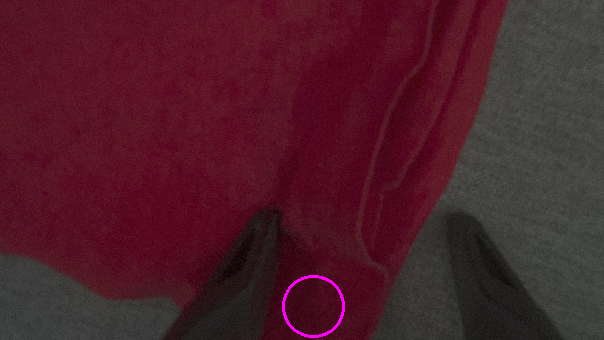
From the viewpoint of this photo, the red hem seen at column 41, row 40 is 97 millimeters away.
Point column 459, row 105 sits 85 millimeters from the camera.
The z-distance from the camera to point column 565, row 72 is 83 millimeters.
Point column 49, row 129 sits 100 millimeters from the camera.
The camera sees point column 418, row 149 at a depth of 86 millimeters.
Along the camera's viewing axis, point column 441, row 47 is 81 millimeters out.
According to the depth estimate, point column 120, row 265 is 103 millimeters from the camera.
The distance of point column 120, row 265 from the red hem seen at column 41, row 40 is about 51 millimeters.
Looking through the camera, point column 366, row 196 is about 88 millimeters away.
